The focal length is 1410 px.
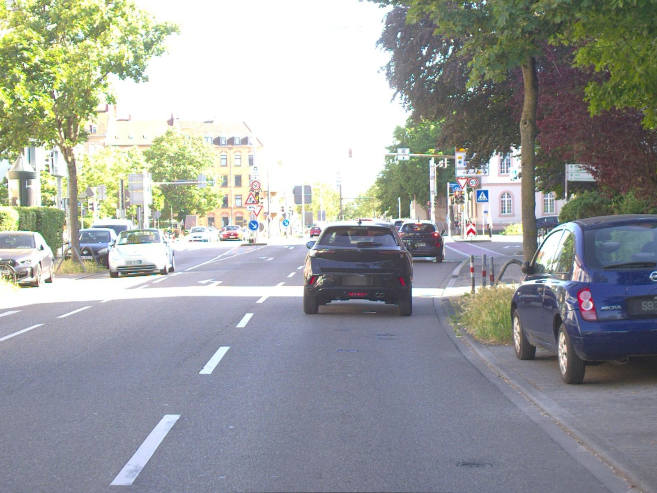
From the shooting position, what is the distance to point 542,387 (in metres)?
13.1

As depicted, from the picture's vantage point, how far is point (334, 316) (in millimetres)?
22454

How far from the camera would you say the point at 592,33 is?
2091 cm

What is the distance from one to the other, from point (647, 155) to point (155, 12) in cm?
2645

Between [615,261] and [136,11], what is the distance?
34.8m

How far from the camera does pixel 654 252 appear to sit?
13622 mm

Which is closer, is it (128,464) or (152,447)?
(128,464)

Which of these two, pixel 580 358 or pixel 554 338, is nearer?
pixel 580 358

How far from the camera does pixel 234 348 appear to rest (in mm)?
16966

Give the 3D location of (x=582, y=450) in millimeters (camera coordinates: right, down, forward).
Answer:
(1756, 1395, 9710)

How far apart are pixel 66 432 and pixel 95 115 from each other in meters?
35.9

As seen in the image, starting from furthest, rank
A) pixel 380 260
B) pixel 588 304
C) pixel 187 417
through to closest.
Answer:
1. pixel 380 260
2. pixel 588 304
3. pixel 187 417

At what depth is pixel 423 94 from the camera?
5025cm

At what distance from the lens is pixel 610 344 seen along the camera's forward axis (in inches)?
492

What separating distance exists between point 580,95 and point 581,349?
49.0ft

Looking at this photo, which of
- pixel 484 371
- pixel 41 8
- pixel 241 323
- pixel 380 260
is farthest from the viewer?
pixel 41 8

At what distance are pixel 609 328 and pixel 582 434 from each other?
95.6 inches

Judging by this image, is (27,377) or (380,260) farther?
(380,260)

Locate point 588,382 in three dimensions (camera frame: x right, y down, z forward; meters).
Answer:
(2.36, 1.22, 12.79)

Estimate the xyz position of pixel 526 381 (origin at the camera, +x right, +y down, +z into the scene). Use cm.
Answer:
(191, 129, 1361)

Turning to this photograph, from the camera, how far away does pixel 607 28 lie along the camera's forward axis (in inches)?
819

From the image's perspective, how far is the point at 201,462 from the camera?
8.96 m

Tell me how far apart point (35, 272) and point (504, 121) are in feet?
71.6
